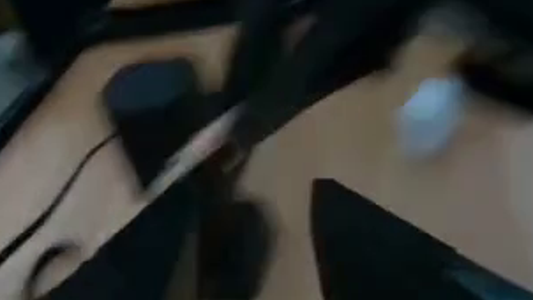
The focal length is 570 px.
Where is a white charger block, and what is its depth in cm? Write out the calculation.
Pixel: (429, 115)
Edge pixels: (430, 80), (430, 156)
Size in the image = 156 − 80 = 76 px
True size ≈ 5.9 cm
Depth = focal length × true size / size in the image = 570 × 5.9 / 76 = 44.2 cm
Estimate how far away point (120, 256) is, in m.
0.073
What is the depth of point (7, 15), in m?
1.625
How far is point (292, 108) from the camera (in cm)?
20.6
